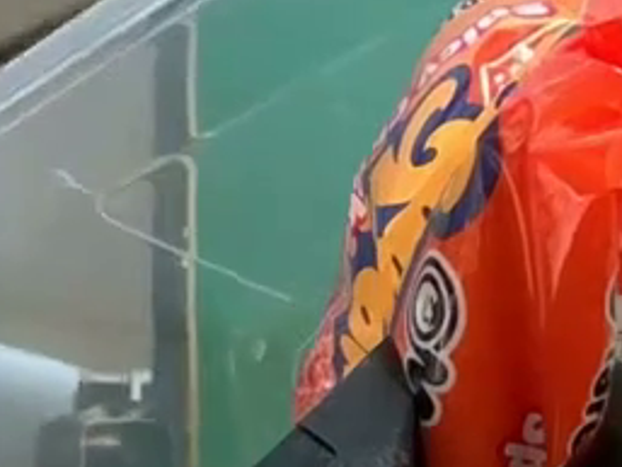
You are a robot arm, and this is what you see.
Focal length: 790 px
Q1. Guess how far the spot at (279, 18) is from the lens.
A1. about 35.1 cm

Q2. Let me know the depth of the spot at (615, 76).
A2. about 7.6 cm

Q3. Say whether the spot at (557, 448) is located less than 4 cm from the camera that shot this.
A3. no

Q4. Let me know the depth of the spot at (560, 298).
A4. about 7.2 cm

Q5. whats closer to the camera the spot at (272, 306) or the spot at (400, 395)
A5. the spot at (400, 395)

